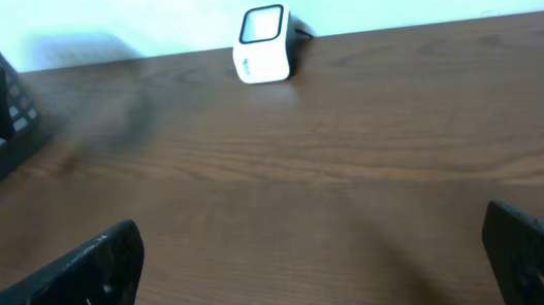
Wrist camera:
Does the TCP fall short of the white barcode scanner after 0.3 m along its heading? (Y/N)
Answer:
Y
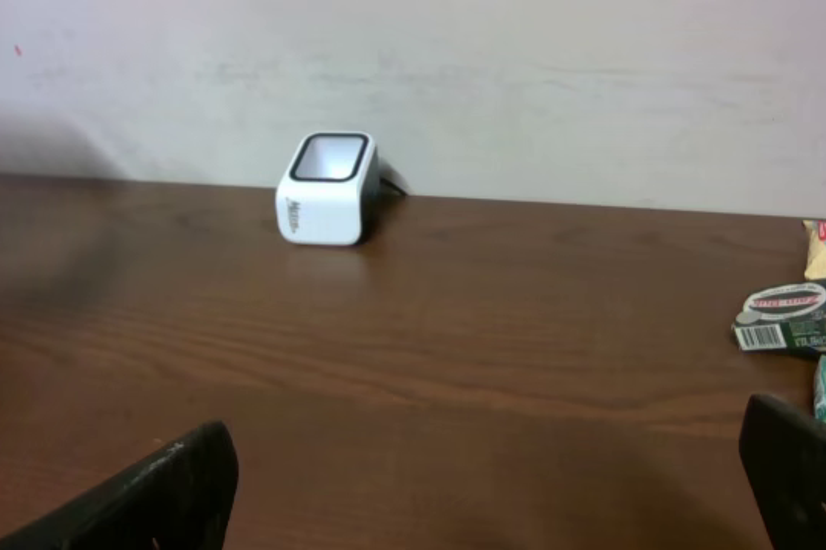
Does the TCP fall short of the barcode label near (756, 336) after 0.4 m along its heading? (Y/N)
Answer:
N
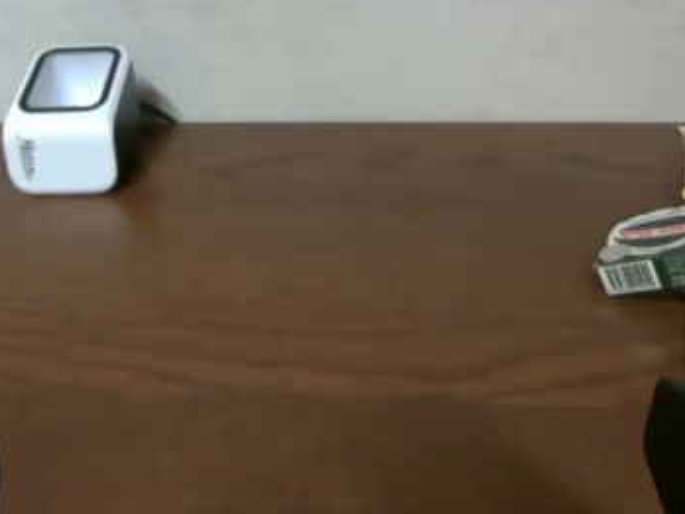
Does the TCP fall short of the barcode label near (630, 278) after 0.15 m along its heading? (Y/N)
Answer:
Y
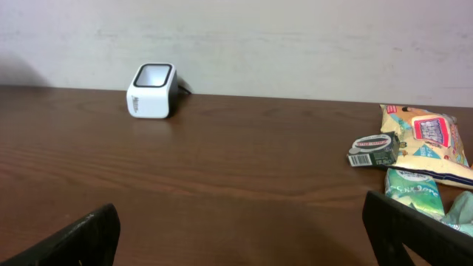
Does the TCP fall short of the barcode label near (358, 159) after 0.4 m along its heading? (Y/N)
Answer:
N
